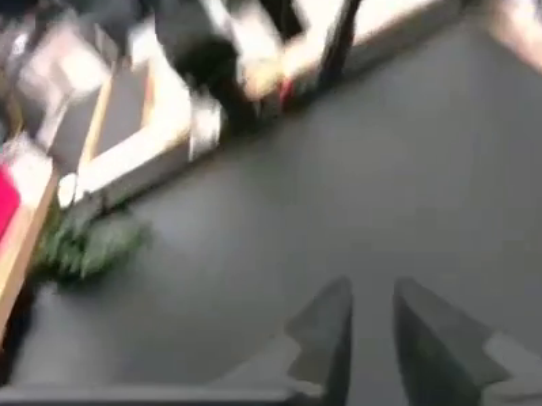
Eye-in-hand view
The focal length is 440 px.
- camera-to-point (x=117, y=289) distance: 558 mm
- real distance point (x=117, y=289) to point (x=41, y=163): 166 mm
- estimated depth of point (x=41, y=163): 519 mm
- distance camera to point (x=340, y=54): 589 mm
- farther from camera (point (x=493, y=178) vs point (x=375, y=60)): point (x=375, y=60)
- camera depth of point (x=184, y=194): 620 mm
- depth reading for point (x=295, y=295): 401 mm
